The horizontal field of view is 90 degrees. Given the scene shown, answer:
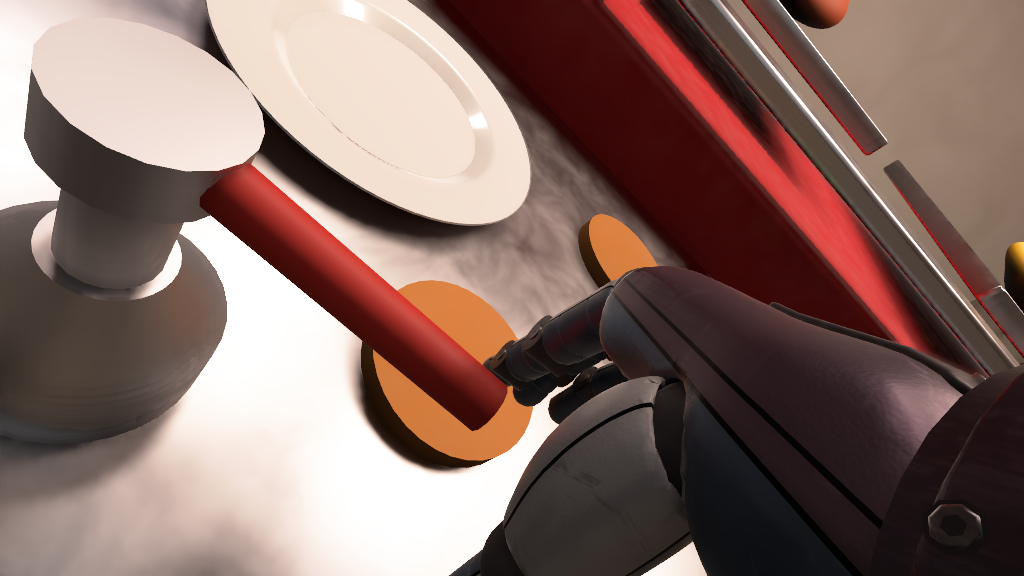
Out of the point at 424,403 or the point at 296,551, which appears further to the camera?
the point at 424,403

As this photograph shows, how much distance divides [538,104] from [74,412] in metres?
0.521

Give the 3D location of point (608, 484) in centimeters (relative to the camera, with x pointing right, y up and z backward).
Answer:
(1.4, -2.8, -7.3)

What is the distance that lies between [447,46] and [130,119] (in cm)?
40.8

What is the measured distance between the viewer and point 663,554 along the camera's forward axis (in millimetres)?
75

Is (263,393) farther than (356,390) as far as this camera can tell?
No

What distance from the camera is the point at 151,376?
0.543 ft

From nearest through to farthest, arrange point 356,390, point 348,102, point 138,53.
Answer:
point 138,53, point 356,390, point 348,102

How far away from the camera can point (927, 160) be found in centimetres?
277.8

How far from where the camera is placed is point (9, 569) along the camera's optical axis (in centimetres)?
15.0

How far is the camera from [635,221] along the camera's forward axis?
1.950ft

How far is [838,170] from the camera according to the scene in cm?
56.3

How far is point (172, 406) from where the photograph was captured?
0.198 meters

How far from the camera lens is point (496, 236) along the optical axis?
1.302 feet

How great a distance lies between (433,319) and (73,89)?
0.661ft

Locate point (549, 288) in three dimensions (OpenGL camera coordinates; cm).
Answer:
(3.0, 0.0, -40.8)

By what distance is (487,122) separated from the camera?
452mm

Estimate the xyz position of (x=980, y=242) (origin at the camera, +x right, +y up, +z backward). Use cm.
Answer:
(266.8, 25.9, -293.0)

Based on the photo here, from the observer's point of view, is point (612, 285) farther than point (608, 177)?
No

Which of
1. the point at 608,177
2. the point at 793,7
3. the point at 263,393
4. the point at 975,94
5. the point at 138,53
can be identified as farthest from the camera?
the point at 975,94

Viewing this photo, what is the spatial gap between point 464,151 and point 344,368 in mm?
229

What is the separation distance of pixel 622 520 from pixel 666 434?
0.54 inches

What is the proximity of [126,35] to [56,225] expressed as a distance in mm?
56
